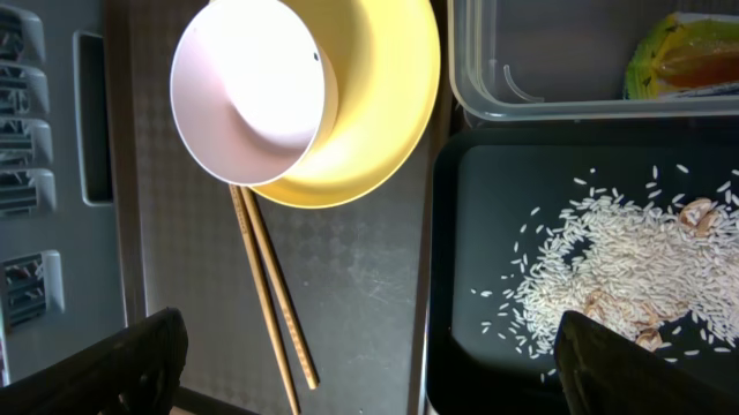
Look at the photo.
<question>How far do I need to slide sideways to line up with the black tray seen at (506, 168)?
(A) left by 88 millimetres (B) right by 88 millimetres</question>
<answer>(B) right by 88 millimetres</answer>
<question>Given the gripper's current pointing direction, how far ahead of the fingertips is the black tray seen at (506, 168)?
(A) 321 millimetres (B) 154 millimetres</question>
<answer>(B) 154 millimetres</answer>
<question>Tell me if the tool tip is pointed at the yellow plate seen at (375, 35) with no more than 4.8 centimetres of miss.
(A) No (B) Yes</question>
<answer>(A) No</answer>
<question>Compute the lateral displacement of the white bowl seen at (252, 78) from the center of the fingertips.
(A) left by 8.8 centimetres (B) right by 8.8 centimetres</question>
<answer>(A) left by 8.8 centimetres</answer>
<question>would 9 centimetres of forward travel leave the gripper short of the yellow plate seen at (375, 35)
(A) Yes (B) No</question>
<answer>(A) Yes</answer>
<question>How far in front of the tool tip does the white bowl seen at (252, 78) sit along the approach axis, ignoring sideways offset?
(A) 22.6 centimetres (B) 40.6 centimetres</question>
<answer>(A) 22.6 centimetres</answer>
